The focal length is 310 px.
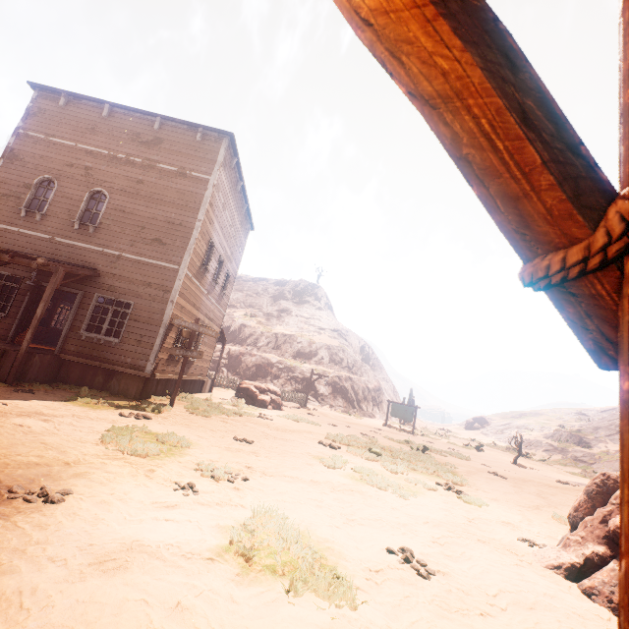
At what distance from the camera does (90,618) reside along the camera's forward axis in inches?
85.4

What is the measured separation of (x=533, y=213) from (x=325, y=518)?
532 cm

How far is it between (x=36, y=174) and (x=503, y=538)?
60.1 feet

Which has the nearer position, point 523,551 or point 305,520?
point 305,520

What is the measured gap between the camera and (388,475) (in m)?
8.72

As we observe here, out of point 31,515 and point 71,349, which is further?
point 71,349

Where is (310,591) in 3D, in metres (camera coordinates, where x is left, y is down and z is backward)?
(0.04, 2.61, -2.96)

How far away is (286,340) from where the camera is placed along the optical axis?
3588 centimetres

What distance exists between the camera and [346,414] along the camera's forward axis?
87.0 feet

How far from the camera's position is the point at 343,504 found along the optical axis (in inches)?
221

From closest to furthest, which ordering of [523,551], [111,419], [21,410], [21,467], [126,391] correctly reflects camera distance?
[21,467], [523,551], [21,410], [111,419], [126,391]

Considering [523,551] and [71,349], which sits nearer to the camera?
[523,551]

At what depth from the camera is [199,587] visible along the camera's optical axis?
8.84 ft

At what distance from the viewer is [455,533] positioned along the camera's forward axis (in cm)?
544

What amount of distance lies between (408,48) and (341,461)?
9.34 m

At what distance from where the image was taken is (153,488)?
4.40 meters

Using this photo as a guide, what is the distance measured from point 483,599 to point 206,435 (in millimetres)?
6908

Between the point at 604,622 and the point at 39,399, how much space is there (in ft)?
37.5

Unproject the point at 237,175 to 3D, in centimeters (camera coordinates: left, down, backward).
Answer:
(383, -690, -1559)

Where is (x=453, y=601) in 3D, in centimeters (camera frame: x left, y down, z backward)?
(-147, 304, -333)

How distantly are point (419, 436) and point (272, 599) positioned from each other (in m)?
23.5

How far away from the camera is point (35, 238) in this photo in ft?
38.4

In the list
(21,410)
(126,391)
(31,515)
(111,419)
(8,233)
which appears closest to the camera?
(31,515)
